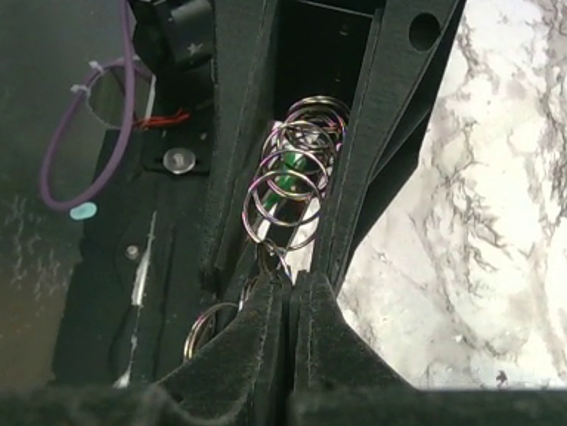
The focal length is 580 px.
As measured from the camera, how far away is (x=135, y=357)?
47.5cm

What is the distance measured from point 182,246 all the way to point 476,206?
10.96 inches

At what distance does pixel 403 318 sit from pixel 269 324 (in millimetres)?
407

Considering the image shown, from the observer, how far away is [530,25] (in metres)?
0.67

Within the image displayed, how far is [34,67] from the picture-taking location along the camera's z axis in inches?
24.80

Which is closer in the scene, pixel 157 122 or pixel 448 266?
pixel 448 266

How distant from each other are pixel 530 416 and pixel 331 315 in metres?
0.08

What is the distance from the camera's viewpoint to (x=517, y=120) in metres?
0.60

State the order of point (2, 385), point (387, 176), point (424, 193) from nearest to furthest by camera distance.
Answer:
point (387, 176), point (2, 385), point (424, 193)

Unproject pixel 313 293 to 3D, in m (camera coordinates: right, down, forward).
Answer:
(0.006, 0.017, 0.121)

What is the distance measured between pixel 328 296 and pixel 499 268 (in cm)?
43.7

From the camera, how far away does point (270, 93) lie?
0.17 meters

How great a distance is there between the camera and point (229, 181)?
156mm

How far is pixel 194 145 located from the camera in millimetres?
572

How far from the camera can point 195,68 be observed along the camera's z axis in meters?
0.54

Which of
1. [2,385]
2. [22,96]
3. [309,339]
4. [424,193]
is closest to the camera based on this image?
[309,339]

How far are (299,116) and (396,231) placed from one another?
36.5cm

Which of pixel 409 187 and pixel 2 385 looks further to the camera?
pixel 409 187

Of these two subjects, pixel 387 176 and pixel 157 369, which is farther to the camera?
pixel 157 369

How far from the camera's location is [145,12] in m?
0.48

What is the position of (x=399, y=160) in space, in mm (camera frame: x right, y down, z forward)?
(39, -17, 190)

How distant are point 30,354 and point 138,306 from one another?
9.0 cm

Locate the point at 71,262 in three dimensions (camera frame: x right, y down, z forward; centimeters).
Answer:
(-18.4, 4.3, 51.6)
